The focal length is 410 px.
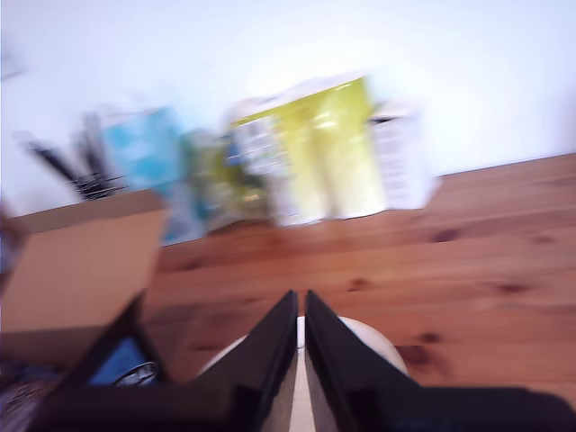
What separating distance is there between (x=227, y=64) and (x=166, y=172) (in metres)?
0.222

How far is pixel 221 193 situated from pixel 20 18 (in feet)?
1.606

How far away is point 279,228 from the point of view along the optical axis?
2.400 ft

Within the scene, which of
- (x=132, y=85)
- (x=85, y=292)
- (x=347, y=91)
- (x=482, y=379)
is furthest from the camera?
(x=132, y=85)

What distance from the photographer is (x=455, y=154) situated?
0.701 m

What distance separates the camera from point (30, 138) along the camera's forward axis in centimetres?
89.4

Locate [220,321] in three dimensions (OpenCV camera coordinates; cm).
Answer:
(-9.4, 13.1, 51.6)

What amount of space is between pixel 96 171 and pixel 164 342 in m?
0.506

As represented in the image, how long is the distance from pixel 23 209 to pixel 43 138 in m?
0.245

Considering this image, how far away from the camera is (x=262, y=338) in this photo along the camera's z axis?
3.80 inches

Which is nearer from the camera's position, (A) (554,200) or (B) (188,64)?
(A) (554,200)

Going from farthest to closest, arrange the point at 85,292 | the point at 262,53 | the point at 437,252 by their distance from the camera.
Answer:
the point at 262,53 → the point at 437,252 → the point at 85,292

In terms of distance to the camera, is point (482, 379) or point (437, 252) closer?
point (482, 379)

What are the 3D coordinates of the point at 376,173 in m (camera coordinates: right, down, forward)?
(0.131, -0.071, 0.645)

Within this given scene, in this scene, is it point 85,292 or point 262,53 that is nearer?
point 85,292

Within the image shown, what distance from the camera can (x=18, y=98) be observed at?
2.770ft

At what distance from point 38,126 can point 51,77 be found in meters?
0.127

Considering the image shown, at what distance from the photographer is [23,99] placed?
84.2cm

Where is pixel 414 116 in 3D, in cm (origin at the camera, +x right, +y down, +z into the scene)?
(17.7, -14.9, 59.9)

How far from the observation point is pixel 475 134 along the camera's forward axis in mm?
677

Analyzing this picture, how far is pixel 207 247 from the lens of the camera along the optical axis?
0.753 meters

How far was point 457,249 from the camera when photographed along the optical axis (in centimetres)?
50.3

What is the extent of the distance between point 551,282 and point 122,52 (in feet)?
2.460
